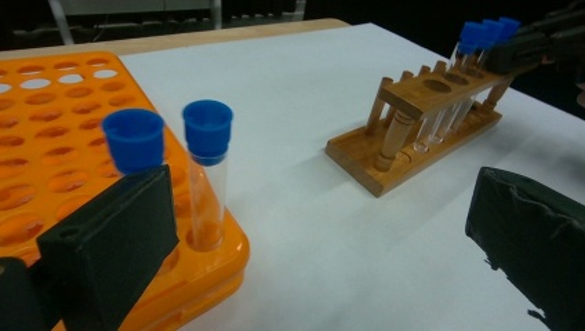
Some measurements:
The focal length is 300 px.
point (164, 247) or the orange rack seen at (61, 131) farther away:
The orange rack seen at (61, 131)
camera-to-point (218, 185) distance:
12 cm
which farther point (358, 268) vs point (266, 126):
Point (266, 126)
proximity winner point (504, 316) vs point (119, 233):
Point (119, 233)
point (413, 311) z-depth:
18 cm
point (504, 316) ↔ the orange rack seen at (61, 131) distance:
30 cm
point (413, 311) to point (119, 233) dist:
18 cm
